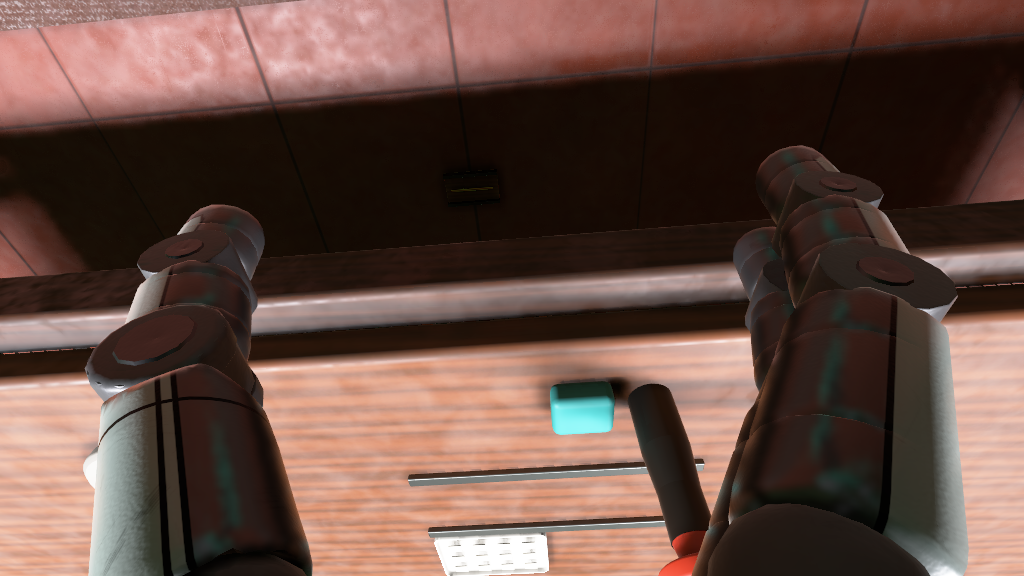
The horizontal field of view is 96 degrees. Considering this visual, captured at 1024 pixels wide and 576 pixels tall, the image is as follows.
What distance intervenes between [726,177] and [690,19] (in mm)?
406

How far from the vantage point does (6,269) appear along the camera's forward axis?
138.1 cm

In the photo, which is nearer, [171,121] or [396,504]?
[396,504]

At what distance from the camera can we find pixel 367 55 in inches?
41.26

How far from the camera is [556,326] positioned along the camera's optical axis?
0.445m

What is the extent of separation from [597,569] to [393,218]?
974mm

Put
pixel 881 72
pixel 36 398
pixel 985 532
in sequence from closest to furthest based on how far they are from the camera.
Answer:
pixel 36 398 → pixel 985 532 → pixel 881 72

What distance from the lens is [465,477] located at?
0.532 m

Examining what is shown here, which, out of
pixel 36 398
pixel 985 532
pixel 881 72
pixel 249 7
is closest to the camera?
pixel 36 398

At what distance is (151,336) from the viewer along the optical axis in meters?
0.077

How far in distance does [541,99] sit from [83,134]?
1139mm

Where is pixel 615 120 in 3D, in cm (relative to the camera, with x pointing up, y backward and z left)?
(41.2, -113.7, -25.5)

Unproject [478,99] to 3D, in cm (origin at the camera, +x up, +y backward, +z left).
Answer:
(45.1, -110.6, 8.0)

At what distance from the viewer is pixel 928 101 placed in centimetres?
111.5

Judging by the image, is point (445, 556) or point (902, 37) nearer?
point (445, 556)

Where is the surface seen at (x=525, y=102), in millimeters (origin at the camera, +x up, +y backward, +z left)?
(446, -1110, -32)

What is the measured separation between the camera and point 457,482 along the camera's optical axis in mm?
537

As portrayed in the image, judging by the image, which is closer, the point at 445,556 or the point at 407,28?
the point at 445,556

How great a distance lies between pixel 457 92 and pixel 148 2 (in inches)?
26.16

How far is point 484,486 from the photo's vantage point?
55.7 centimetres

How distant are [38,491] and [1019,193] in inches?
84.09

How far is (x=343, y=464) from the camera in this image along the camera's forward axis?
0.529m

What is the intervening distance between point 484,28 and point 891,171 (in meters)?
1.113
